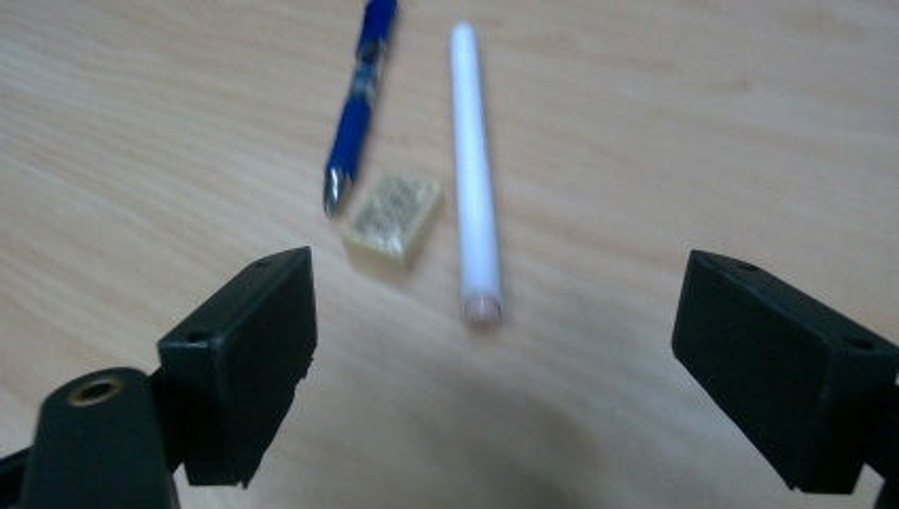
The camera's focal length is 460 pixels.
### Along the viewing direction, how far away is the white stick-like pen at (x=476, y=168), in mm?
167 millimetres.

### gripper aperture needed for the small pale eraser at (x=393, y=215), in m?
0.024 metres.

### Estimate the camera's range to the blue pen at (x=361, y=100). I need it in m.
0.187 metres.

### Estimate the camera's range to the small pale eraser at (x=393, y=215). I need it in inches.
6.1 inches.

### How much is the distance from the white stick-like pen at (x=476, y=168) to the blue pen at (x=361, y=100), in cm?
5.9 centimetres.

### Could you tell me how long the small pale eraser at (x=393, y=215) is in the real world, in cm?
3.5 centimetres.

